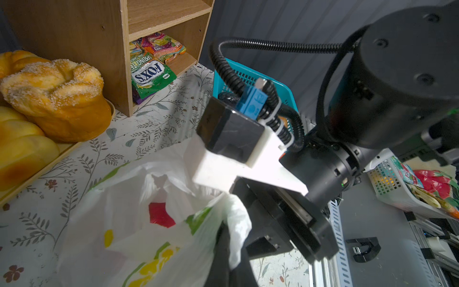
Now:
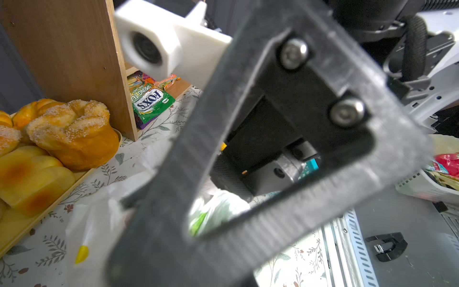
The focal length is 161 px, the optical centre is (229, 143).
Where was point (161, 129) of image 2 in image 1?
[158, 107]
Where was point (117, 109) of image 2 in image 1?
[113, 78]
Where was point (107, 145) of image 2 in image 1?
[99, 118]
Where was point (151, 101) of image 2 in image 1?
[151, 74]
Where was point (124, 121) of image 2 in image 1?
[120, 93]
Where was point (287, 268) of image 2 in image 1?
[275, 263]
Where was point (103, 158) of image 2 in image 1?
[93, 132]
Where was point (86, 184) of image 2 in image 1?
[71, 158]
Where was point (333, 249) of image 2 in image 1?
hidden
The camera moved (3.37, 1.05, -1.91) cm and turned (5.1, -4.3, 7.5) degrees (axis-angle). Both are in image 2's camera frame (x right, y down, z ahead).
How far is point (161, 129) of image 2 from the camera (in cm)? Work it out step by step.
Match in image 1: (158, 107)
Lens distortion: small
Corrected for the turn = (158, 107) rotated by (-5.1, 4.3, -7.5) degrees = (170, 131)
Parallax in x = 170 - 161 = 9 px, too small to triangulate
Estimated depth ≈ 45.2 cm
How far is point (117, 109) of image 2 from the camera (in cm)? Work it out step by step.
Match in image 1: (113, 78)
Lens distortion: small
Corrected for the turn = (113, 78) rotated by (-5.1, 4.3, -7.5) degrees = (127, 110)
Parallax in x = 127 - 117 = 10 px
Pixels from centre = 127 - 229 = -102 px
Depth = (focal length * move right - pixels from centre * move ahead) / parallax = (161 * 3.37 - (-102) * (-1.91)) / 10 = (542.57 - 194.82) / 10 = 347.75 / 10 = 34.8 cm
